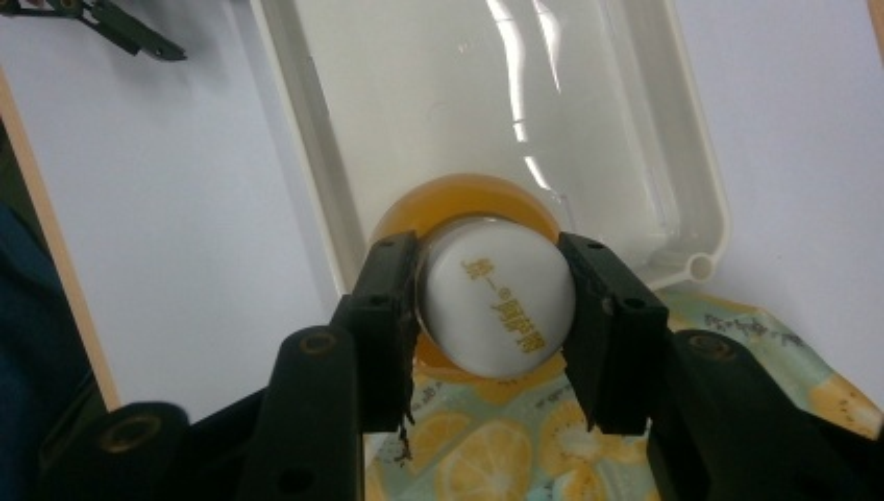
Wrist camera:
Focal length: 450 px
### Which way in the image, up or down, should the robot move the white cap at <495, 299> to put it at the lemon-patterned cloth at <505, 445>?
down

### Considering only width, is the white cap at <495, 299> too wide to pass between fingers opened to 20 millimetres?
yes

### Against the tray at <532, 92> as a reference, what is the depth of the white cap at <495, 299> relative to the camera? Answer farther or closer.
closer

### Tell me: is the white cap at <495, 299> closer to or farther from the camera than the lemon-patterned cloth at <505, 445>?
closer

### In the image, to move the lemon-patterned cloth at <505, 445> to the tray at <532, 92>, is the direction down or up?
up

